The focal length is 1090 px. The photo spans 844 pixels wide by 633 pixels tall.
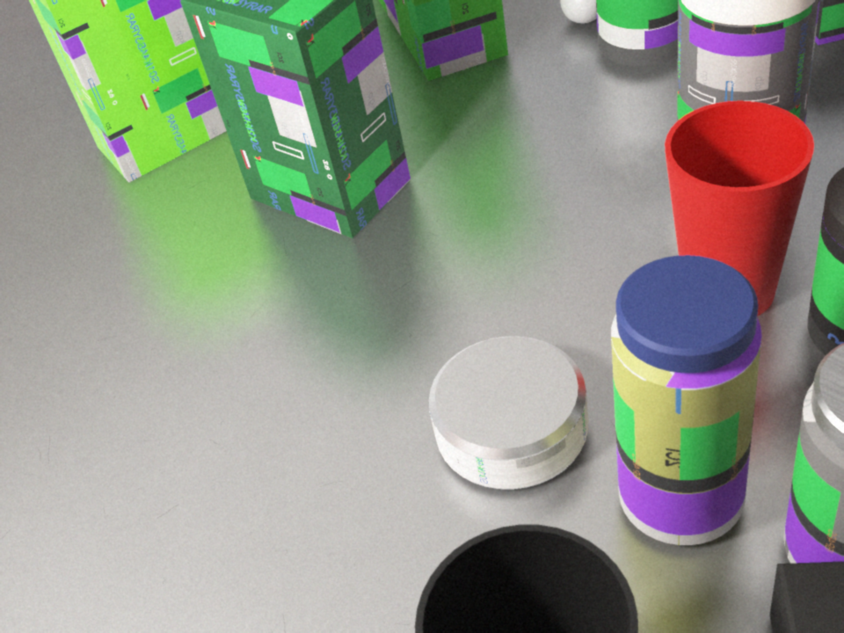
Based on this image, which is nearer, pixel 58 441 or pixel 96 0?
pixel 58 441

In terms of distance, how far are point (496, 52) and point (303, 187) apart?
22.0 centimetres

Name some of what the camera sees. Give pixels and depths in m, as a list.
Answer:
- jar (685, 396): 0.453 m
- box (305, 105): 0.667 m

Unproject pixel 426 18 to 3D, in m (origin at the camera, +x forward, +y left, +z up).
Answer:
(0.815, -0.004, 0.223)

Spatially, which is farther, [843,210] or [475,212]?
[475,212]

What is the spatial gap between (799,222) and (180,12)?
1.466 ft

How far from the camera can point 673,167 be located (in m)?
0.572

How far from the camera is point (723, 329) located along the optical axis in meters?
0.442

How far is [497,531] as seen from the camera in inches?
17.33

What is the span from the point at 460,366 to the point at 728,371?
0.185m

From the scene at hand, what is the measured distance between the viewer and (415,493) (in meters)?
0.590

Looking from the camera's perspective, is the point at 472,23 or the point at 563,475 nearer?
the point at 563,475

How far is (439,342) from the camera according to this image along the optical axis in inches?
26.11

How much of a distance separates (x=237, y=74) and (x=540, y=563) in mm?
386

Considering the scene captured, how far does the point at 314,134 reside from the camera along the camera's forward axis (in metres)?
0.682

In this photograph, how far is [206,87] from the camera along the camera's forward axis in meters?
0.818

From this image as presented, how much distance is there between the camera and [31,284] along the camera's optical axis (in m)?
0.762

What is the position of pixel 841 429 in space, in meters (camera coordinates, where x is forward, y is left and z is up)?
(0.429, -0.166, -0.045)
